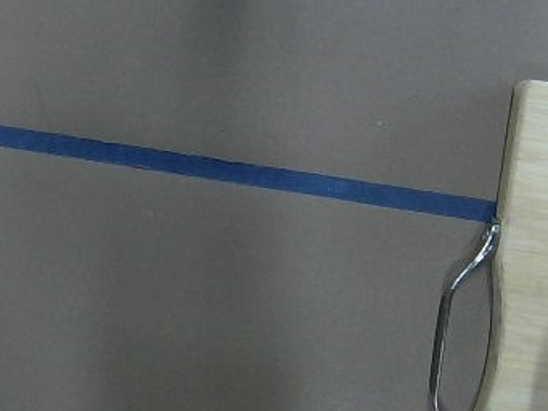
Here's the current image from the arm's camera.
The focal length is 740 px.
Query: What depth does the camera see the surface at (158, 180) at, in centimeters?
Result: 34.3 cm
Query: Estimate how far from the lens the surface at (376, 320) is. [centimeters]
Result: 34.3 cm
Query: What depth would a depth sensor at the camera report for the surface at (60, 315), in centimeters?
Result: 35.1 cm
